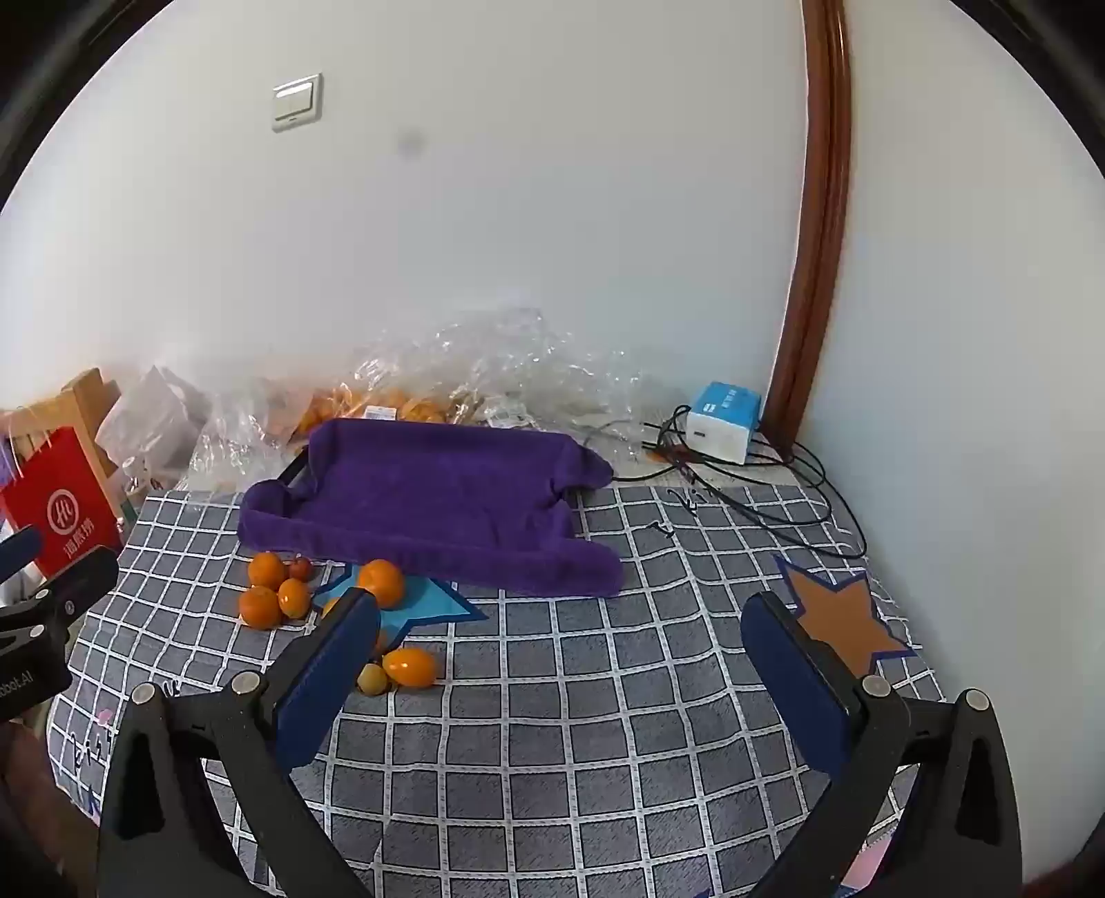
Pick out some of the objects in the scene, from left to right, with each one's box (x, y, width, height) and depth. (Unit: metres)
clear plastic bag: [176, 378, 135, 115], 0.461 m
purple towel: [238, 419, 384, 178], 0.446 m
orange fruit: [238, 586, 44, 43], 0.287 m
orange fruit: [247, 552, 40, 40], 0.319 m
orange fruit: [278, 578, 33, 42], 0.304 m
orange fruit: [288, 555, 25, 27], 0.340 m
orange fruit: [356, 559, 49, 50], 0.323 m
orange fruit: [382, 647, 55, 41], 0.268 m
black cable: [613, 405, 254, 156], 0.549 m
blue and white box: [685, 381, 76, 83], 0.531 m

